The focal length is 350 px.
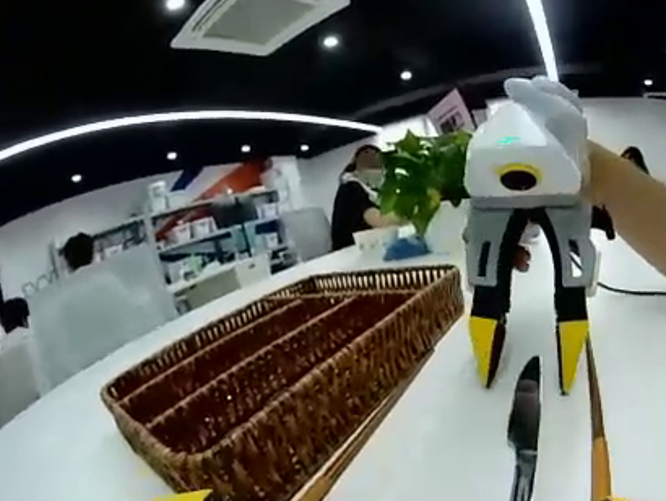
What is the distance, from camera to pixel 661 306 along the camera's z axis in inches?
9.04

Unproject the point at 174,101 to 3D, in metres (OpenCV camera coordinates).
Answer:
(-1.685, -1.598, 3.051)

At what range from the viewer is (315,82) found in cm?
364.3

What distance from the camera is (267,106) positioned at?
3.96m

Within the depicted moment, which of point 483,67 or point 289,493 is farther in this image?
point 483,67

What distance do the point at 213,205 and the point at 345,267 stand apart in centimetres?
395.6

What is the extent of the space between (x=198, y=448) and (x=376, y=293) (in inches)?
8.66

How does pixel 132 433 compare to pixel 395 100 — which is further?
pixel 395 100

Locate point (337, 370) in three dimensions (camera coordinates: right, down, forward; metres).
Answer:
(0.001, 0.070, 0.196)

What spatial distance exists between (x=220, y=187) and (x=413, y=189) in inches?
176.51

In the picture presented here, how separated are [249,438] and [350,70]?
4.01m

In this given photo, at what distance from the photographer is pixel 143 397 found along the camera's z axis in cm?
24.4

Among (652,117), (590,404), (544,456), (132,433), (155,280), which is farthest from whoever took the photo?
(652,117)

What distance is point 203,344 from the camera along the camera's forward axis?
38.3cm

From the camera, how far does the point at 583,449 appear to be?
113mm

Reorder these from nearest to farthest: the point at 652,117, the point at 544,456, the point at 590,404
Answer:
the point at 544,456, the point at 590,404, the point at 652,117

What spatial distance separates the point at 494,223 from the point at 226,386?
0.734 ft

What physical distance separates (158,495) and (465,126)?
2.09 meters

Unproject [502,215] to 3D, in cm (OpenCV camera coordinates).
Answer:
(11.6, -2.9, 21.9)

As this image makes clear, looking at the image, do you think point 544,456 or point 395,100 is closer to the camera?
point 544,456

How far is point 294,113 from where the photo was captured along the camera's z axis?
4268 millimetres

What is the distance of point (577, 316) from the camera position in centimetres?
17.2

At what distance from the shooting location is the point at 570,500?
89 millimetres
